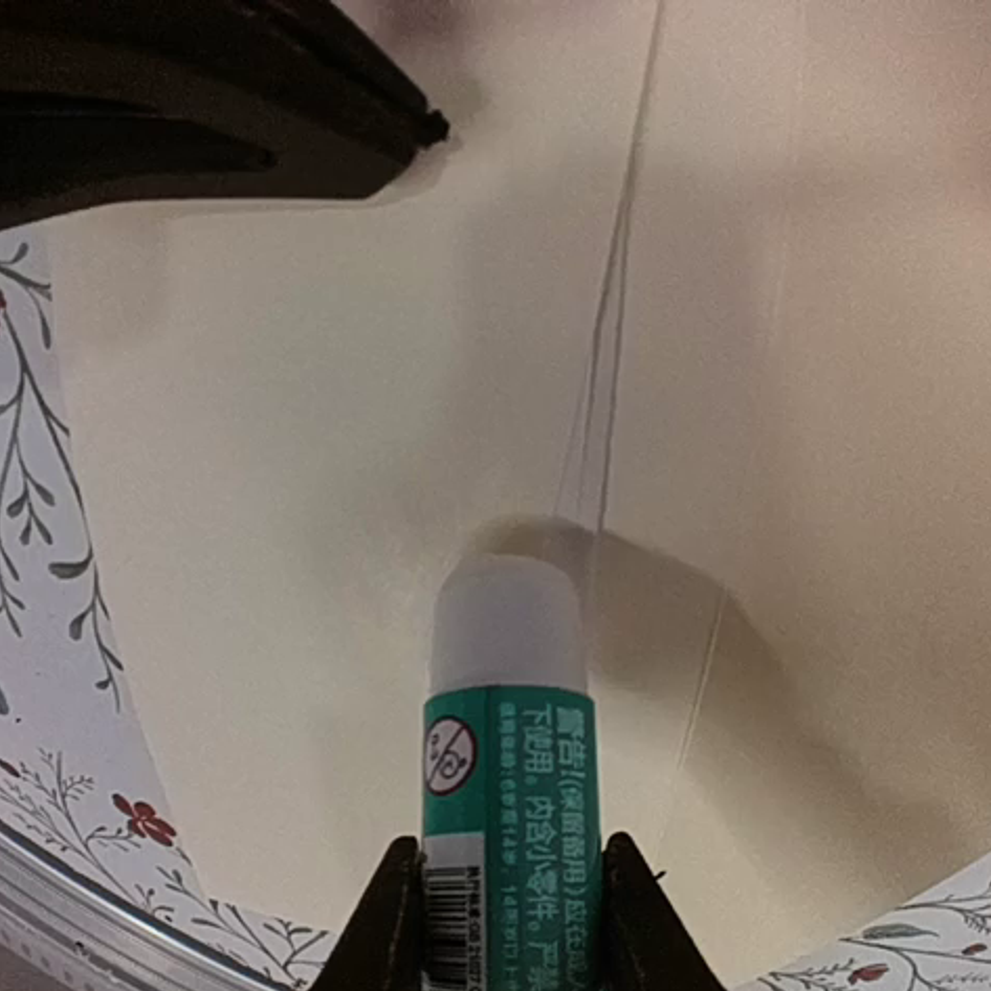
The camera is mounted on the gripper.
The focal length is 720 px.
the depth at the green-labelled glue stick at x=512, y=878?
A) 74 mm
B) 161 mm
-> A
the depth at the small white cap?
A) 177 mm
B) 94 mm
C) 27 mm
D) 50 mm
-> B
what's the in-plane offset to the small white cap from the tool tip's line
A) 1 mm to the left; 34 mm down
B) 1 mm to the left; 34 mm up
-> B
